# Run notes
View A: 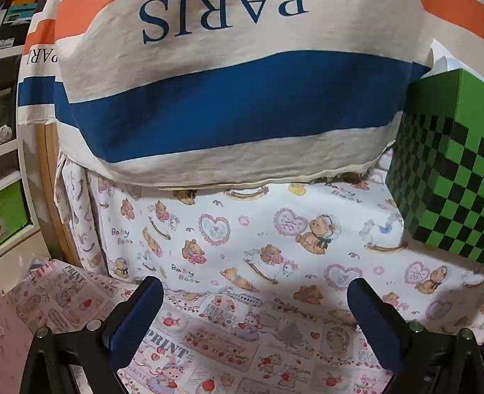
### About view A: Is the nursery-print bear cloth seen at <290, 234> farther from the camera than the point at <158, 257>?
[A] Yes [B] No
B

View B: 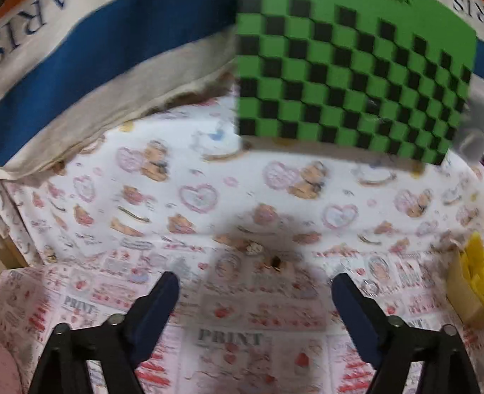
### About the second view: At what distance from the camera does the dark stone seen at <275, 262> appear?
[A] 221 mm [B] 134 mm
A

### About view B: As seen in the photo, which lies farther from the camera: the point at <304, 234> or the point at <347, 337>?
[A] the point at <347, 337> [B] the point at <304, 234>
B

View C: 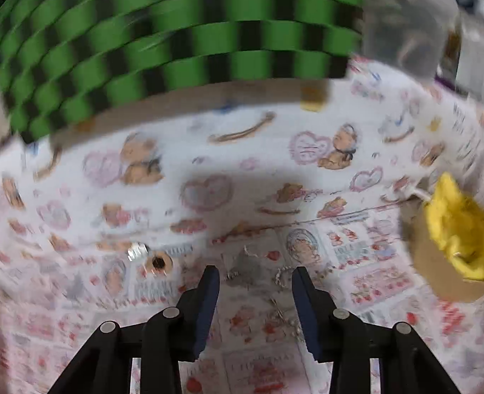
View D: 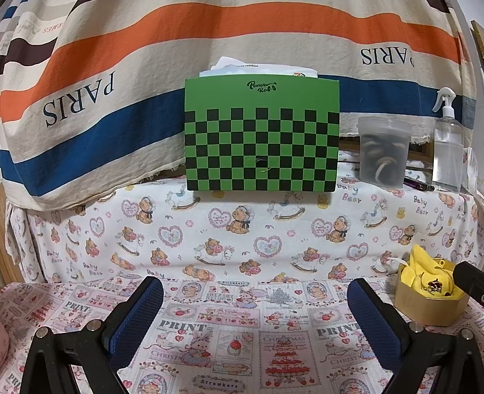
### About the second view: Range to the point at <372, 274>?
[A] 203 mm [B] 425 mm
A

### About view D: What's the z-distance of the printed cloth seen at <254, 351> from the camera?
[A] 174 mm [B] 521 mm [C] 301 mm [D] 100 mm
A

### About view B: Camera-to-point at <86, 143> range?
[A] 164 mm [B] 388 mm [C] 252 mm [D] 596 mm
A

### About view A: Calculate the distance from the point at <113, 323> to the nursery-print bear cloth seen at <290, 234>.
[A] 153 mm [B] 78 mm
A

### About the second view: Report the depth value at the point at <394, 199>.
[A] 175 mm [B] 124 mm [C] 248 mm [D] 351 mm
A

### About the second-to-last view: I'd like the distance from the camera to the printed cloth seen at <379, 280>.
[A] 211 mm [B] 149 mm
B

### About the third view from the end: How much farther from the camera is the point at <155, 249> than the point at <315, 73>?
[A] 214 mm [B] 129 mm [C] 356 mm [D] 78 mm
B

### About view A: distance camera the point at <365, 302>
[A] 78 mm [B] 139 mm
A

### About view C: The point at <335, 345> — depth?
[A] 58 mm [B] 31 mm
A

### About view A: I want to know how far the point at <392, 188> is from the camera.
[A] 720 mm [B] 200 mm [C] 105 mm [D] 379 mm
B

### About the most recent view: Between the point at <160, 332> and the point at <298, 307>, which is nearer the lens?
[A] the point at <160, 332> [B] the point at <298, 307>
A

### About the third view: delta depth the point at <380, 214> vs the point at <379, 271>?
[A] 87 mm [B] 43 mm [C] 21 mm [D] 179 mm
B

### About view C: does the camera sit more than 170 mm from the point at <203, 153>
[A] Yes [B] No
B

